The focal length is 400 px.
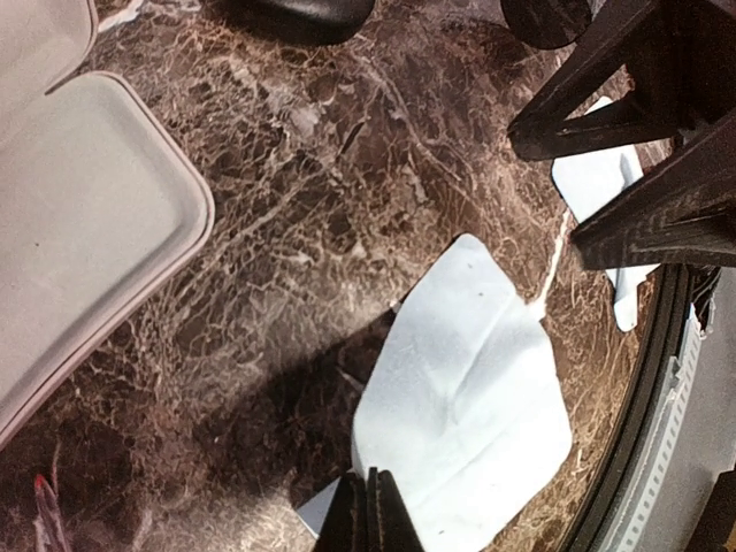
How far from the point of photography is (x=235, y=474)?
11.2 centimetres

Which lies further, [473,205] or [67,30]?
[473,205]

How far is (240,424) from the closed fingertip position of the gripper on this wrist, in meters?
0.046

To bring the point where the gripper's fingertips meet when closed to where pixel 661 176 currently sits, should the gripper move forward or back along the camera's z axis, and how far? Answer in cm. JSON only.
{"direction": "back", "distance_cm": 2.2}

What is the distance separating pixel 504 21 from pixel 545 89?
0.456 feet

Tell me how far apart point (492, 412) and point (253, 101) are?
15.2cm

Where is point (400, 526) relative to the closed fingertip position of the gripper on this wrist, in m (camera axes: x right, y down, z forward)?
(0.006, -0.004, -0.025)

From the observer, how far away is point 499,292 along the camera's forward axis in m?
0.162

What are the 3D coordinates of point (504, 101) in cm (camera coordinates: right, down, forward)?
(7.6, -9.2, 18.3)

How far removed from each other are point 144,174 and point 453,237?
0.384ft

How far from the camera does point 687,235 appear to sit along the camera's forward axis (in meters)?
0.085

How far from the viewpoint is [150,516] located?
0.321 ft

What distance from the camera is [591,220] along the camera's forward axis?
0.278 feet

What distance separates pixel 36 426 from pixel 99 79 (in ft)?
0.349

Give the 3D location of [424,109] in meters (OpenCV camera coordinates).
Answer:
(0.029, -0.072, 0.158)

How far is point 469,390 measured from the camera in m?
0.147

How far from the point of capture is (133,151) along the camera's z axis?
10.4 cm

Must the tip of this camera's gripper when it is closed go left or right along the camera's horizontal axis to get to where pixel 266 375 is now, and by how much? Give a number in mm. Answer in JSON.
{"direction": "left", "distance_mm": 32}

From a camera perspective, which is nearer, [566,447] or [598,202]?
[566,447]

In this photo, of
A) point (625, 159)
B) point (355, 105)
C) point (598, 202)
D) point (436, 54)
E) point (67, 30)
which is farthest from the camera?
point (625, 159)

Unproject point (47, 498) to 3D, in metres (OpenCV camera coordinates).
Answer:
(-0.098, 0.070, 0.084)

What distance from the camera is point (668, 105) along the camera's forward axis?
0.343 feet

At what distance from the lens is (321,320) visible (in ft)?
0.426

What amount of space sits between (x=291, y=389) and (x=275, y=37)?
130 mm

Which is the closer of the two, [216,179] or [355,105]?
[216,179]

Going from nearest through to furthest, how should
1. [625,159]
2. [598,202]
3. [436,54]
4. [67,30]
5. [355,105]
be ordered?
[67,30], [355,105], [436,54], [598,202], [625,159]

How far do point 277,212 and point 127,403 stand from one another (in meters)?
0.078
